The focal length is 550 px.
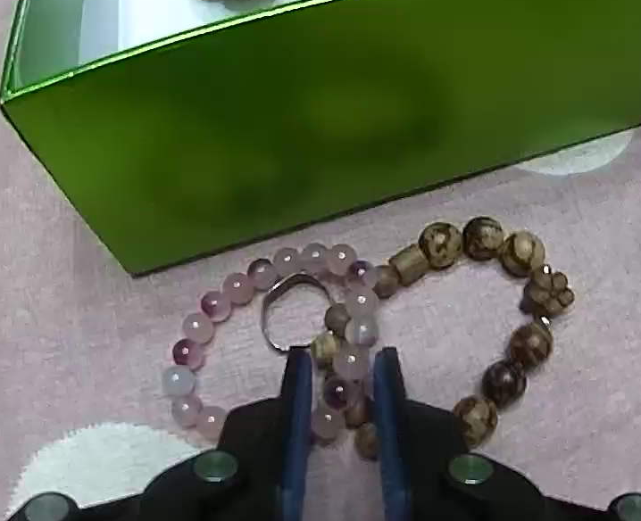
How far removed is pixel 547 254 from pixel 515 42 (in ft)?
0.20

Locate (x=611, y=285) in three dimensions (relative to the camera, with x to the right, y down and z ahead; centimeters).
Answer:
(8.1, 0.8, 13.8)

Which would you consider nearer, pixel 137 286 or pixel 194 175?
pixel 194 175

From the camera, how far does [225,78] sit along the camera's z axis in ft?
0.33

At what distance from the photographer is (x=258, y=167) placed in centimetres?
12.8

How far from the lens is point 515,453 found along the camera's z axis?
121mm

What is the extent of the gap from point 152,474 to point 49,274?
71 mm

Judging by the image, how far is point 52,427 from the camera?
13.3 cm

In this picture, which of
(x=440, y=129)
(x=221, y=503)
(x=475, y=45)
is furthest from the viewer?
(x=440, y=129)

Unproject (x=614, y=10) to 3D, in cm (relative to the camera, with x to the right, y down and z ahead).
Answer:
(7.2, -6.1, 11.1)

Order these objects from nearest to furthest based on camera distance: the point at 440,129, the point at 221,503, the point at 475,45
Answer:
the point at 221,503, the point at 475,45, the point at 440,129

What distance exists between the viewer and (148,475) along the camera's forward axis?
126 millimetres

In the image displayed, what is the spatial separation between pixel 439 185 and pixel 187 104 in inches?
3.25

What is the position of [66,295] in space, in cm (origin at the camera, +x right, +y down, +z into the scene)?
(-7.6, 1.1, 15.3)

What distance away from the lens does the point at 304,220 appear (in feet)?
0.50

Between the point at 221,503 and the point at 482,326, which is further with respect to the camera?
the point at 482,326

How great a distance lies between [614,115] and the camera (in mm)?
152

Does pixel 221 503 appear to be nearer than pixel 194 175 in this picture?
Yes

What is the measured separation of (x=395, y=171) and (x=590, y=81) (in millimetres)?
61

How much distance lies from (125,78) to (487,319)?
0.341ft

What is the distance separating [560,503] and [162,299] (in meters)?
0.11

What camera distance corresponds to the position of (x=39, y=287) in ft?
0.51

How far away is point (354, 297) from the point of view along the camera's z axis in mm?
141
